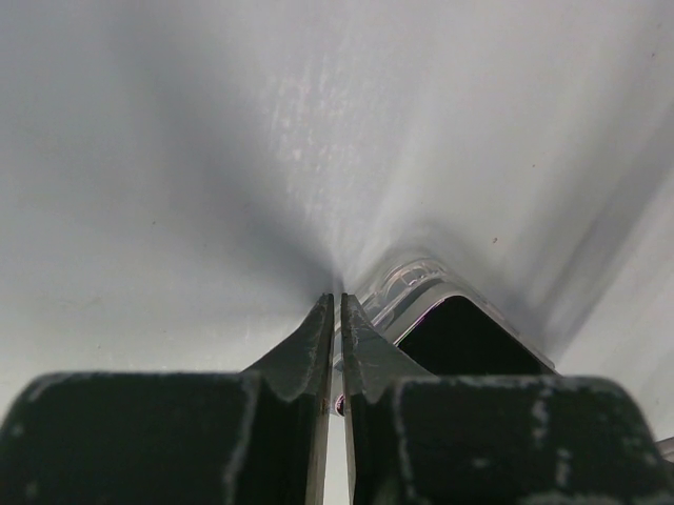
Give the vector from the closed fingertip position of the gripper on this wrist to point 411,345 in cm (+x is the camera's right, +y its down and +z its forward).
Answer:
(2.9, 1.8, 0.3)

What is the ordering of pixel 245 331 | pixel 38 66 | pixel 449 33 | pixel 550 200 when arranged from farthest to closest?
pixel 550 200 > pixel 245 331 > pixel 449 33 > pixel 38 66

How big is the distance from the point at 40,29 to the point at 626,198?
215mm

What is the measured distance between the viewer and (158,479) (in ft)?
0.092

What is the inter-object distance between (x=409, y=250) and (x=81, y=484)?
0.130m

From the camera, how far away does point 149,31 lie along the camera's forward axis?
88 mm

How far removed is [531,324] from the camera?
0.679 ft

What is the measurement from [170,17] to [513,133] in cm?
10.9

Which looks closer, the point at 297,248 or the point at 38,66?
the point at 38,66

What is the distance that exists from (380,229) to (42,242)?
96mm

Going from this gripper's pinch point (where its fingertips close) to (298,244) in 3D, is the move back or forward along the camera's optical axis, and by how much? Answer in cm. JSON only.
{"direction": "back", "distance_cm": 2.0}

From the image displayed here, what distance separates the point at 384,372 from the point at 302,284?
0.065 metres

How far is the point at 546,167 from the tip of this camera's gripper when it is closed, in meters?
0.094

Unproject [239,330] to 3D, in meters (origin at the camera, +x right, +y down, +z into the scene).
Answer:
(-0.034, 0.028, 0.139)

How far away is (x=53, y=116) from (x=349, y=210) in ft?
0.260

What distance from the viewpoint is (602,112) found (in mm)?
149

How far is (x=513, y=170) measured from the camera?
0.484 feet

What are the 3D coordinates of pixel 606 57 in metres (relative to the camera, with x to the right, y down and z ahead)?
(0.090, -0.064, 0.136)

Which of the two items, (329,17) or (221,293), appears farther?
(221,293)

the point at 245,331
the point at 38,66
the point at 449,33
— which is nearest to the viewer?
the point at 38,66

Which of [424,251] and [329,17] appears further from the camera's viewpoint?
[424,251]

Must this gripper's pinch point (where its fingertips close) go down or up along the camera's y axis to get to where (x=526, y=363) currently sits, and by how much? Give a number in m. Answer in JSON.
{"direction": "down", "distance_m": 0.034}

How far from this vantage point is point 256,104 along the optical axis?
0.339ft

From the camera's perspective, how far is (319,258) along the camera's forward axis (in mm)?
135

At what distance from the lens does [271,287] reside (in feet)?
0.441

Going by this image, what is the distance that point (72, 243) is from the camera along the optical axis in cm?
10.4

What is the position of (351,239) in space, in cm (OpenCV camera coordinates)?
(0.4, -0.3, 13.6)
